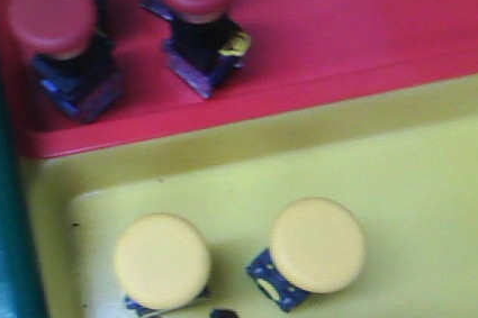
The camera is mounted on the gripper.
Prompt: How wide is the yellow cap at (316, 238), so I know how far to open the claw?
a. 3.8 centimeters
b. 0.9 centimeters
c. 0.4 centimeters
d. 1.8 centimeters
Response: a. 3.8 centimeters

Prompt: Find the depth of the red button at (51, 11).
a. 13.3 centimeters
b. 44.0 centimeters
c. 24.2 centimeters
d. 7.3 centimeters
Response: c. 24.2 centimeters

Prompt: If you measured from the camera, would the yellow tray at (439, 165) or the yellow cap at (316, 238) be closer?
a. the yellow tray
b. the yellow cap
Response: b. the yellow cap

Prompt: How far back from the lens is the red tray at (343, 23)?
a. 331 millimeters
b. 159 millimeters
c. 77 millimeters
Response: a. 331 millimeters

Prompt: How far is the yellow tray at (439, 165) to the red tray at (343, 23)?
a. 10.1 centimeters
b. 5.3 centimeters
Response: a. 10.1 centimeters

